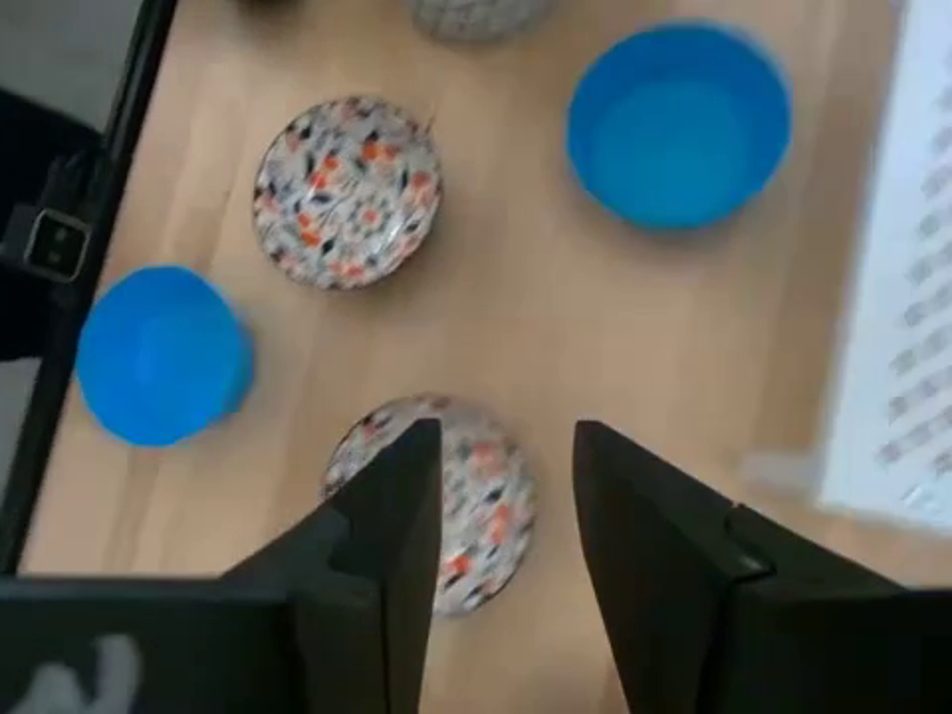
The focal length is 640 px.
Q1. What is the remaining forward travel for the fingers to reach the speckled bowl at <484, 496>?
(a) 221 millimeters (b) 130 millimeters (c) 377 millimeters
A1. a

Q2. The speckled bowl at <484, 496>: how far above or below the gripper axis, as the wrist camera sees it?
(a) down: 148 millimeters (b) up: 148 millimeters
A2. a

